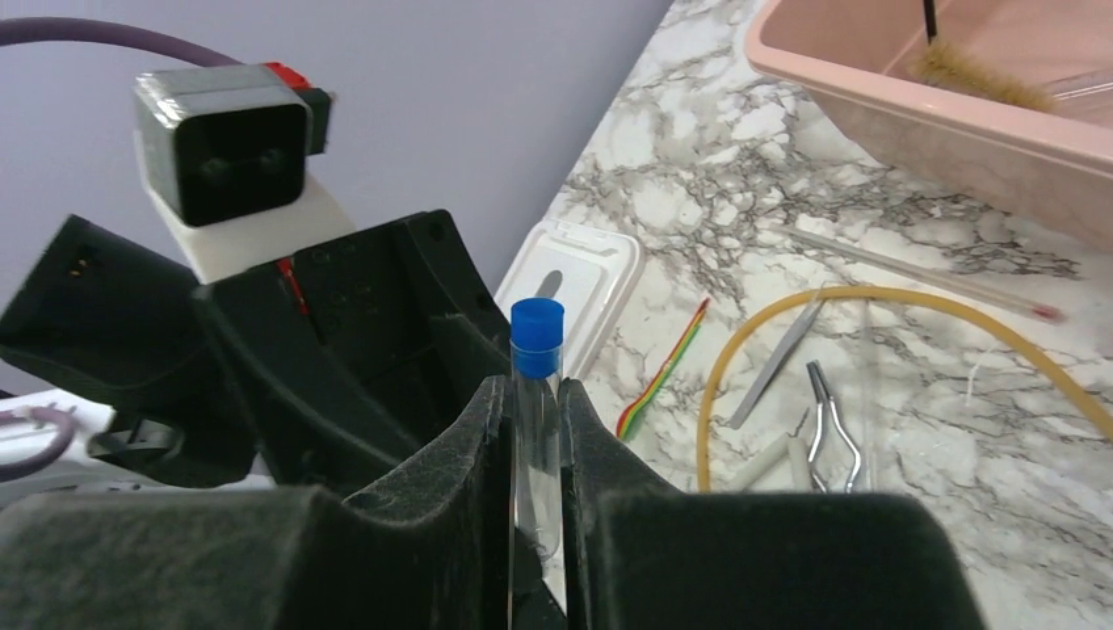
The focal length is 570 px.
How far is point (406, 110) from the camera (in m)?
0.685
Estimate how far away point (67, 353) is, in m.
0.201
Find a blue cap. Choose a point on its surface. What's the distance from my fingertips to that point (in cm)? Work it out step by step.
Where the fingertips would meet: pixel (539, 391), depth ≈ 14.9 cm
Blue cap: pixel (534, 311), depth ≈ 13.8 cm
Ahead = object depth - fingertip depth = 13.8 - 14.9 = -1.1 cm
Right of the fingertips ≈ -0.1 cm
Down from the fingertips ≈ -2.0 cm
Total distance = √(ahead² + right² + down²) = √((-1.1)² + (-0.1)² + (-2.0)²) = 2.3 cm
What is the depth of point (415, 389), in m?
0.203
